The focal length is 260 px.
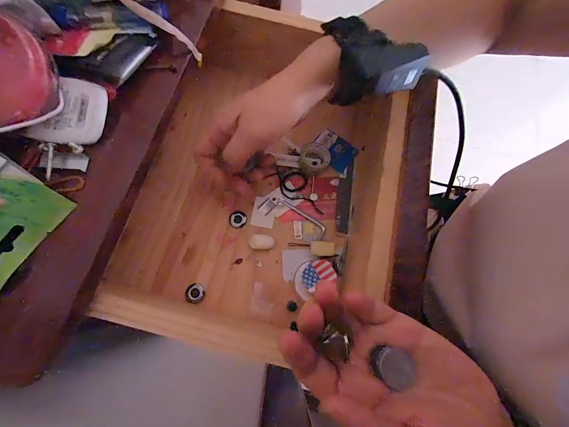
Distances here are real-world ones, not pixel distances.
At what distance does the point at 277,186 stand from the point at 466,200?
0.20 m

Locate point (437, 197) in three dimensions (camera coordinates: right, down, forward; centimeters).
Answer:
(15.8, -1.6, 26.6)

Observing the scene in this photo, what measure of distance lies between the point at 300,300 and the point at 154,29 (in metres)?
0.28

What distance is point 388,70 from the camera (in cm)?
21.9

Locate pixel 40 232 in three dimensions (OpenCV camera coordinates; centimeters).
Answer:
(-16.3, 1.3, 17.2)

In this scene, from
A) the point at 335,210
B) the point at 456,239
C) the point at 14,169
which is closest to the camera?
the point at 14,169

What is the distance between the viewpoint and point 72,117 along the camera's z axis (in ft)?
0.63

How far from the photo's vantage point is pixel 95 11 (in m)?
0.21

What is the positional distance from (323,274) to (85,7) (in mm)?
304

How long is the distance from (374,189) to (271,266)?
145 millimetres

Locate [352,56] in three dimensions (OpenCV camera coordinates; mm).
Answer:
(57, -132, 219)

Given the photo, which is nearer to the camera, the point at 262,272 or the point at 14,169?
the point at 14,169

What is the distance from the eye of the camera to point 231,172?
30.6cm

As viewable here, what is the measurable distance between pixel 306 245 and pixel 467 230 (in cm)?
16.0

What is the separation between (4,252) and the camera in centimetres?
16.3

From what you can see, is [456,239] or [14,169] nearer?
[14,169]

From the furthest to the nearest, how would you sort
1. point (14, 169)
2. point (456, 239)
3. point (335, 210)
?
point (335, 210), point (456, 239), point (14, 169)

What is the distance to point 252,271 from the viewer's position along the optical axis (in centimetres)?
28.3

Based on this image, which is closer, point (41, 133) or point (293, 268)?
point (41, 133)

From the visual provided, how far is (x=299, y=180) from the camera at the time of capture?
0.31 metres

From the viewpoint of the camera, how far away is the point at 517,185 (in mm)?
234

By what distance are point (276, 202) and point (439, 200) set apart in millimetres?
173

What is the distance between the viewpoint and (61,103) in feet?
0.63
